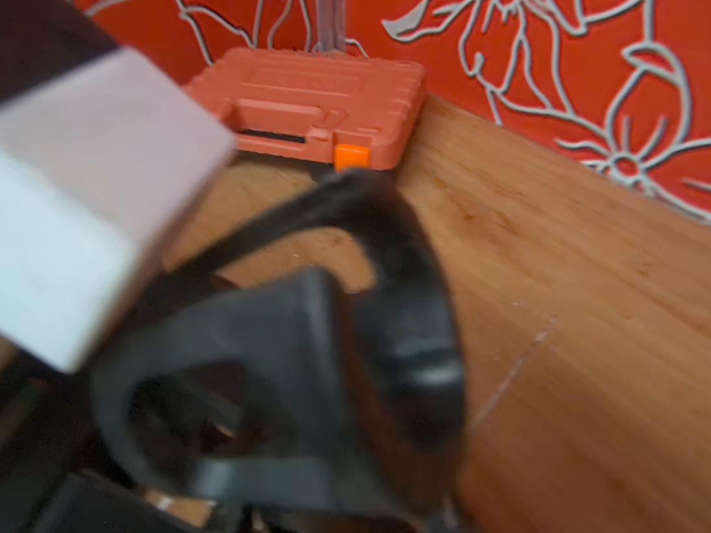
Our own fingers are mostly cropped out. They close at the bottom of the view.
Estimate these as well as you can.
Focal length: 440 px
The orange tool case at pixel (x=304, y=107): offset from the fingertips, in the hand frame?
1.7 in left, 0.4 in up, 16.3 in forward
